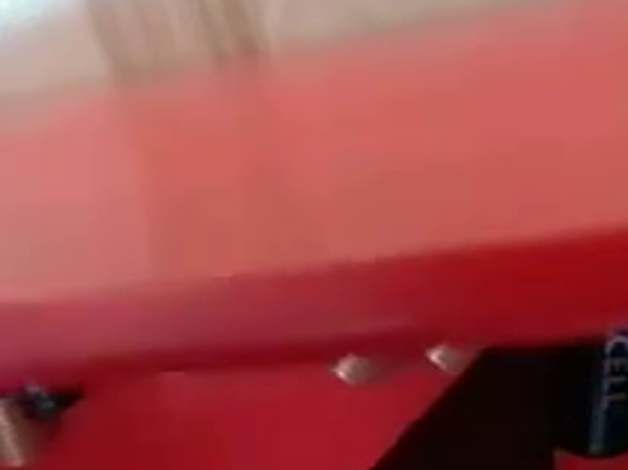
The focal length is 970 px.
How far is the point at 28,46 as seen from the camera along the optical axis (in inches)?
5.89

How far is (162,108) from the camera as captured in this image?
13.7cm

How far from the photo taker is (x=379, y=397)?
148 millimetres

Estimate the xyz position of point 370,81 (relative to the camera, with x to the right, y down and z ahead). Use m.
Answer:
(0.007, -0.019, 0.123)

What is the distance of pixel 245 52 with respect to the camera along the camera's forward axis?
138mm

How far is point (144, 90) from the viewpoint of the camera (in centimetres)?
14.5

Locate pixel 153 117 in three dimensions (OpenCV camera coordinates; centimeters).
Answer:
(-2.0, -1.5, 13.3)

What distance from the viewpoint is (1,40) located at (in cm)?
15.1

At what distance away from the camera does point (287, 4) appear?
133mm

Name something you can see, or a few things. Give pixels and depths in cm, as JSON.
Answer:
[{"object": "dark battery", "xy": [602, 397], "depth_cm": 9.4}]

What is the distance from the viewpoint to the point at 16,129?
0.148 meters

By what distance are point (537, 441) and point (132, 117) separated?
78mm
